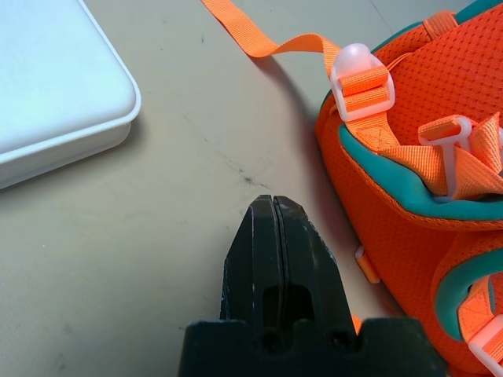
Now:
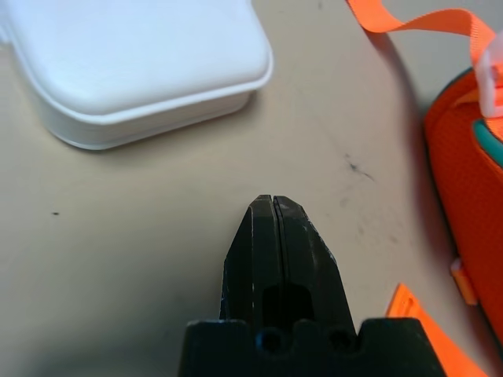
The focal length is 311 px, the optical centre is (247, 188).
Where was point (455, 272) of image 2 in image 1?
[359, 259]
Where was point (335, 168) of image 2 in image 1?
[229, 183]
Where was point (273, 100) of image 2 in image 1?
[159, 129]
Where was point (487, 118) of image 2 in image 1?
[346, 122]
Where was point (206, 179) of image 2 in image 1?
[94, 212]
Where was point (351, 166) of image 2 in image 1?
[246, 179]
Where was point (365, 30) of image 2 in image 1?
[249, 56]
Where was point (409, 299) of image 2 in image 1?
hidden
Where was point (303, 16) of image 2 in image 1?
[186, 51]
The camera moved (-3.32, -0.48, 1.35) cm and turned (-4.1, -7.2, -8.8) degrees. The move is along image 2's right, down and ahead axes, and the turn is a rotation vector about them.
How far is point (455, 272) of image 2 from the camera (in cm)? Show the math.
Match in image 1: (359, 259)
Lens distortion: small
With the camera's turn undone = (359, 259) rotated by (4.1, 7.2, 8.8) degrees = (392, 259)
Disparity in x = 392 − 455 = -63 px
Pixels from centre = 392 − 247 = 145 px
Depth = (focal length × move right − pixels from centre × move ahead) / disparity = (311 × (-3.32) − 145 × 1.35) / (-63) = (-1032.52 − 195.75) / (-63) = -1228.27 / (-63) = 19.5 cm
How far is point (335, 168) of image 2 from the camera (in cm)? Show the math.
Match in image 1: (229, 183)
Lens distortion: small
With the camera's turn undone = (229, 183) rotated by (4.1, 7.2, 8.8) degrees = (271, 161)
Disparity in x = 271 − 335 = -64 px
Pixels from centre = 271 − 247 = 24 px
Depth = (focal length × move right − pixels from centre × move ahead) / disparity = (311 × (-3.32) − 24 × 1.35) / (-64) = (-1032.52 − 32.4) / (-64) = -1064.92 / (-64) = 16.6 cm
